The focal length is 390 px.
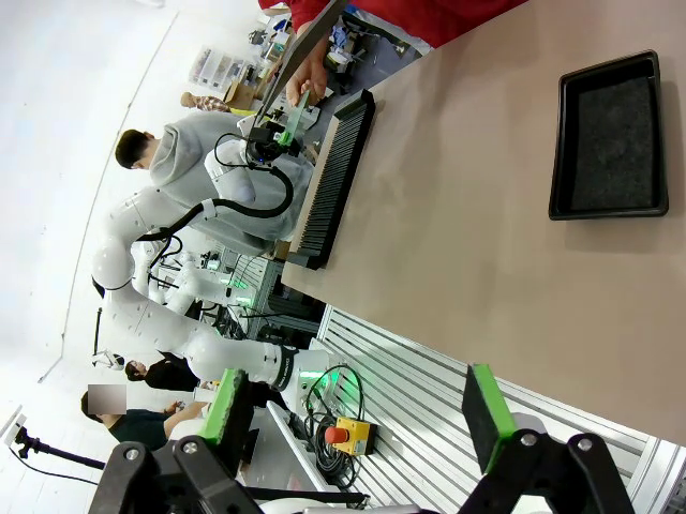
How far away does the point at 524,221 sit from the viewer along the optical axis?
0.433 meters

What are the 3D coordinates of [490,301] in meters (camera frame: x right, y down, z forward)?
(0.178, 0.044, 0.449)

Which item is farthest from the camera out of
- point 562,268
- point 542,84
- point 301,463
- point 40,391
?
point 40,391

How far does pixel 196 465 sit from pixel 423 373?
697 millimetres

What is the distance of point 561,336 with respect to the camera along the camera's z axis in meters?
0.345

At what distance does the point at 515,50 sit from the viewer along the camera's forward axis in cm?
51.0

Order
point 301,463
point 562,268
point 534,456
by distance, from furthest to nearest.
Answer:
point 301,463 → point 562,268 → point 534,456

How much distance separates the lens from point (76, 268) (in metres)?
4.370

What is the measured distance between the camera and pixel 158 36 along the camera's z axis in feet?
13.948

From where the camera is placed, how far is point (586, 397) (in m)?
0.296

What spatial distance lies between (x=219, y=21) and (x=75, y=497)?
596.2cm

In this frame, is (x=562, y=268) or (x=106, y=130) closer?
(x=562, y=268)

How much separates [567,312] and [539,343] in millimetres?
45

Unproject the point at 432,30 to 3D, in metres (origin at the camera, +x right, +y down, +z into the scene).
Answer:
(0.186, -0.501, 0.701)

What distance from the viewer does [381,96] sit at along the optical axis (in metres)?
0.929

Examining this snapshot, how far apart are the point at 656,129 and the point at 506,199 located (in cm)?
22.5

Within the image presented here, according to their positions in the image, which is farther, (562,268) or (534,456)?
(562,268)

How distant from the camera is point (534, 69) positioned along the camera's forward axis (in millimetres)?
466

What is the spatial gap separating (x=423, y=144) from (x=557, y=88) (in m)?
0.300

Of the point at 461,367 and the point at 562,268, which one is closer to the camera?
the point at 562,268

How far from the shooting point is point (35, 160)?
148.58 inches

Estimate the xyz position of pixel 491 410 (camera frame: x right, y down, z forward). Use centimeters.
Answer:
(4.4, 4.3, 10.4)

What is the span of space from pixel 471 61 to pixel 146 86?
204.71 inches
